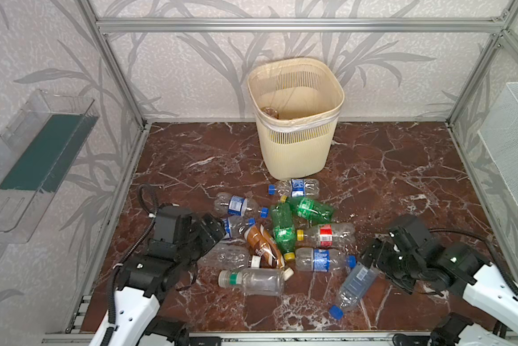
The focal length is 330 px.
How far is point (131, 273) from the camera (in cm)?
53.6
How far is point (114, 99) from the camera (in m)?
1.115
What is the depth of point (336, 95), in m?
0.932
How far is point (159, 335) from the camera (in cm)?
64.6
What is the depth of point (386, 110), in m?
1.265
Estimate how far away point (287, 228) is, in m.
0.903
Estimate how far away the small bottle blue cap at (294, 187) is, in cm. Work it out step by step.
True size ≈ 16.5 cm
Edge pixels: (267, 187), (320, 187)
Apparent size = 320 - 267 = 53 px
Depth = focal length × true size / apparent size = 330 × 16.5 / 53 = 102.7 cm
